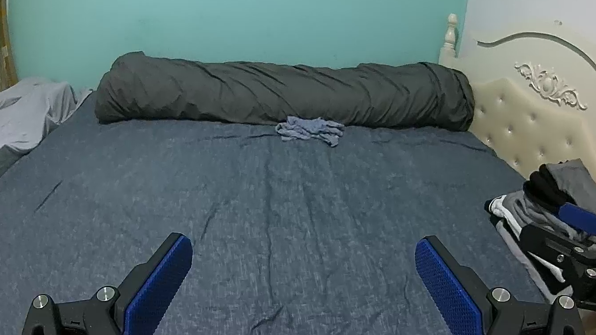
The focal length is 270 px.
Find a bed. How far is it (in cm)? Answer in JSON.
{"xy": [257, 229], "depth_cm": 60.1}
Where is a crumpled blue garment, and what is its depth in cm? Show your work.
Position in the image: (310, 130)
Edge pixels: (276, 125), (342, 135)
Size in pixels = √((342 - 276)² + (135 - 125)²) = 67 px
Physical size ≈ 26.1 cm
Distance from the camera = focal length × physical size / size in pixels = 270 × 26.1 / 67 = 105.2 cm
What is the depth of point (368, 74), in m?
1.21
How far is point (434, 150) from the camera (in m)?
1.01
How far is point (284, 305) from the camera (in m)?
0.44
